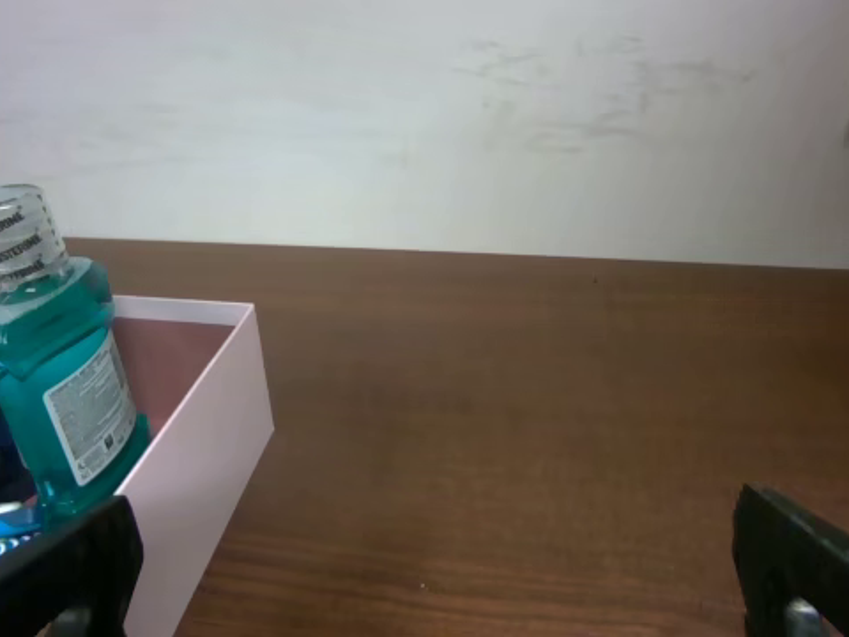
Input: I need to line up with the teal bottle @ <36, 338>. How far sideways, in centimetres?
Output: Left 16.0 cm.
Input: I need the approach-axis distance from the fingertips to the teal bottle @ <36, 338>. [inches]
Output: 5.6 in.
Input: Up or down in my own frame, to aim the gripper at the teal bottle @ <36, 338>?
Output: Down.
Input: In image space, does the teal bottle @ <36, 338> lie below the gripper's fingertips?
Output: No.
